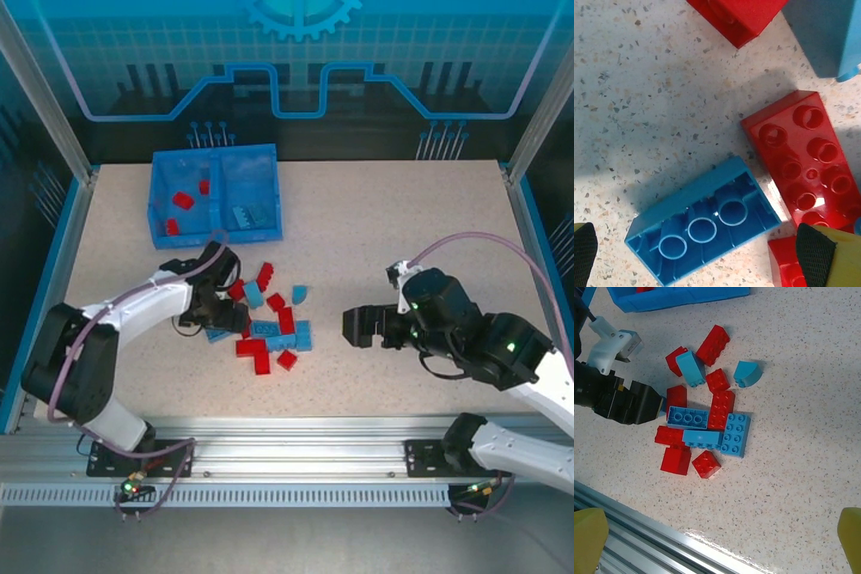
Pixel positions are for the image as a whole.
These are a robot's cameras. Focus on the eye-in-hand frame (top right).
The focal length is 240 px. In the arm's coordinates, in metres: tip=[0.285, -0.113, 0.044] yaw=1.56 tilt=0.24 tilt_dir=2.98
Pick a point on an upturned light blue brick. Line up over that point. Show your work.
Upturned light blue brick: at (702, 231)
Going straight down, the gripper lands at: (695, 217)
Error right in the picture ≈ 0.003 m
Error up in the picture ≈ -0.008 m
Picture right, in the arm's axes = (cos(yaw), sin(yaw)) = (cos(1.56), sin(1.56)) = (0.011, 1.000)
Picture up, in the arm's axes = (-sin(yaw), cos(yaw)) = (-1.000, 0.011)
Move = error right · picture right + error up · picture up = 0.003 · (0.011, 1.000) + (-0.008) · (-1.000, 0.011) = (0.008, 0.003) m
Target = tip + move = (0.285, -0.113) + (0.008, 0.003) = (0.293, -0.110) m
Distance to move = √(0.008² + 0.003²) = 0.009 m
Lined up before moving (within 0.02 m)? 0.009 < 0.02, so yes
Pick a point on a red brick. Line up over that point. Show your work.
Red brick: at (804, 158)
Going straight down, the gripper lands at: (695, 217)
Error right in the picture ≈ 0.047 m
Error up in the picture ≈ 0.027 m
Picture right, in the arm's axes = (cos(yaw), sin(yaw)) = (cos(1.56), sin(1.56)) = (0.011, 1.000)
Picture up, in the arm's axes = (-sin(yaw), cos(yaw)) = (-1.000, 0.011)
Move = error right · picture right + error up · picture up = 0.047 · (0.011, 1.000) + 0.027 · (-1.000, 0.011) = (-0.026, 0.047) m
Target = tip + move = (0.285, -0.113) + (-0.026, 0.047) = (0.259, -0.066) m
Distance to move = √((-0.026)² + 0.047²) = 0.054 m
Lined up before moving (within 0.02 m)? 0.054 ≥ 0.02, so no
